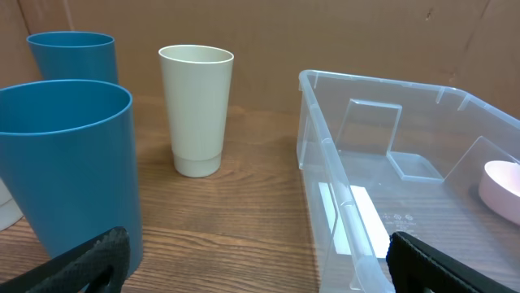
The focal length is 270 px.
**Against the blue cup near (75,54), is the container near (401,138) down or up in the picture?**
down

**I'm trying to figure out the layout here. Is the container near (401,138) on the left or the right of the blue cup in the photo?**
right

**After a forward step of 80 centimeters, would the gripper's fingertips sit short of the container near (401,138)? (Y/N)**
N

